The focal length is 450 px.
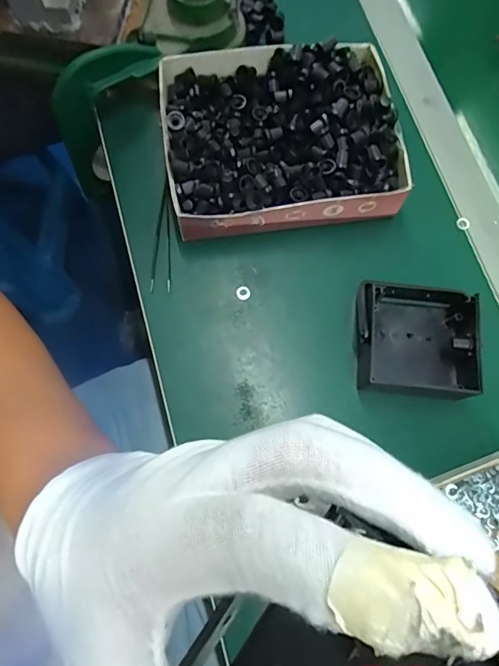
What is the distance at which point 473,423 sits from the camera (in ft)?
1.227

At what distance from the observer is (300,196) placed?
369mm

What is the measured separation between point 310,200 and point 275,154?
61mm

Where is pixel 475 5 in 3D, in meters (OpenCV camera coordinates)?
(0.384, -0.556, 0.768)

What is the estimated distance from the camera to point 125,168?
1.370 feet

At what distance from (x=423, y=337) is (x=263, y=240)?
162mm

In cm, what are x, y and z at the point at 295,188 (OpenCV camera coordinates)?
(3.8, -11.9, 37.4)

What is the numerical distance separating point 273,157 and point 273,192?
0.145 ft

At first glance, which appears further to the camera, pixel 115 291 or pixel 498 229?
pixel 115 291

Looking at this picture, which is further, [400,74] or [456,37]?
[456,37]

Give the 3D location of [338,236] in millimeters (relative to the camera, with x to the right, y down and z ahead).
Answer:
(80, -88, 411)

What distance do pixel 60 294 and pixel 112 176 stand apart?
2.285 ft

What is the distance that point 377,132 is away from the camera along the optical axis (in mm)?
379

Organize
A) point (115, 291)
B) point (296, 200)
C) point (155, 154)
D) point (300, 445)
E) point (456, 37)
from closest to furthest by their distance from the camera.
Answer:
point (300, 445) → point (296, 200) → point (155, 154) → point (456, 37) → point (115, 291)

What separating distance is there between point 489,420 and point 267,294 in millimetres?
211

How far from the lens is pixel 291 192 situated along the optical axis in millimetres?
371

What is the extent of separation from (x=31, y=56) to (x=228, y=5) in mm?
188

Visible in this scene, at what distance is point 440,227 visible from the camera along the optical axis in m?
0.414

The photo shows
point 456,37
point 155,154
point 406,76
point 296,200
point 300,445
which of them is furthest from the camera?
point 456,37

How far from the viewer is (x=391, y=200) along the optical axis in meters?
0.383

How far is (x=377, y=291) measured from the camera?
0.356 metres

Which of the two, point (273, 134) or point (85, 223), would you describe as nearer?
point (273, 134)

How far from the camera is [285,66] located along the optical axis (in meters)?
0.408
